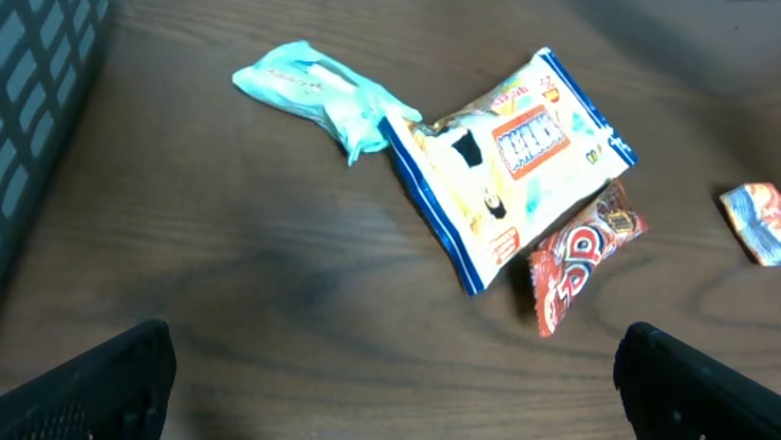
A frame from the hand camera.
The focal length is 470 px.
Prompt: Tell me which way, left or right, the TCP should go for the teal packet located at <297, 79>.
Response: left

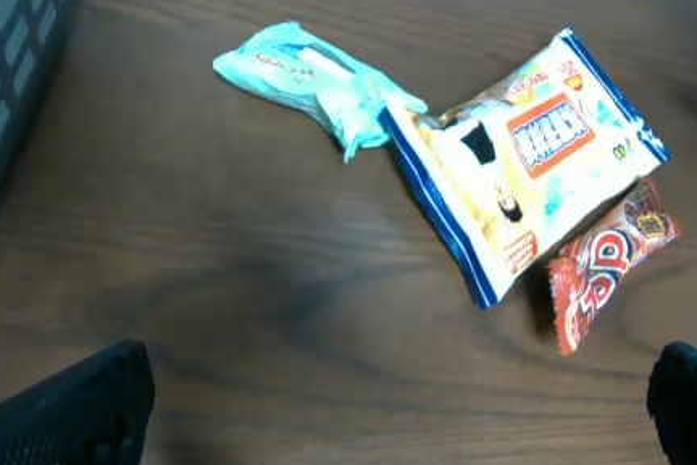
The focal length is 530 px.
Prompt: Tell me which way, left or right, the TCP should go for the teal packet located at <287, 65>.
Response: left

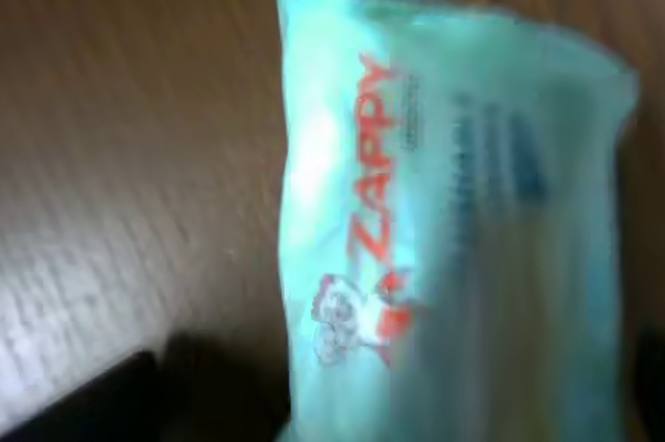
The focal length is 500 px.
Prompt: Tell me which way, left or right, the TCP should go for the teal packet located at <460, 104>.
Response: right

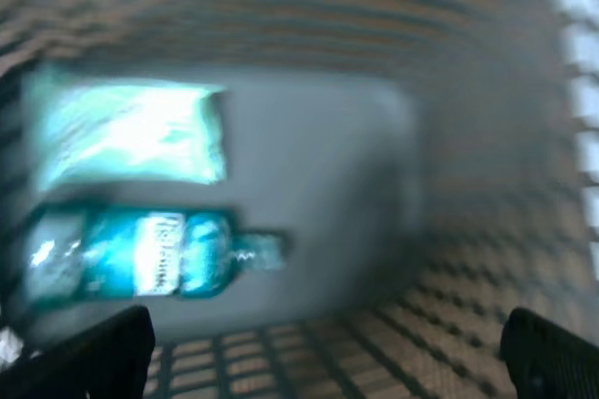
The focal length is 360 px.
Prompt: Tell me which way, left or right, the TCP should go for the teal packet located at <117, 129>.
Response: left

